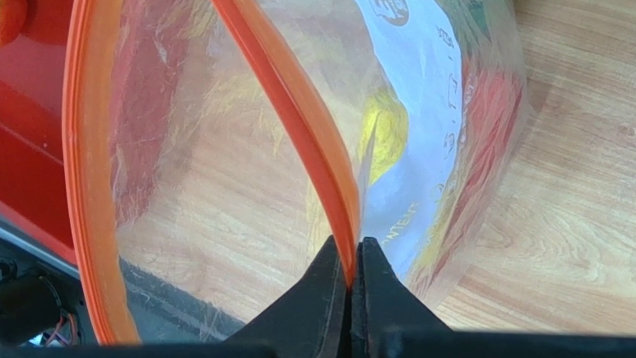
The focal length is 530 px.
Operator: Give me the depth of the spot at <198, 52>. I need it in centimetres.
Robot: The spot at <198, 52> sits about 42.3 cm away.
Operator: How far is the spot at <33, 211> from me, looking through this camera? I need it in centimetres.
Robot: The depth is 44.7 cm.
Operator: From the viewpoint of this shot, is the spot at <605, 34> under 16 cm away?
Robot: No
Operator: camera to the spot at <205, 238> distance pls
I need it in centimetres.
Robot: Close to 47.0 cm.
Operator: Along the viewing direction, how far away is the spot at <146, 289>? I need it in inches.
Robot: 20.4 in, roughly.
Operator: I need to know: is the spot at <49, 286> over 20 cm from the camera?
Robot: Yes
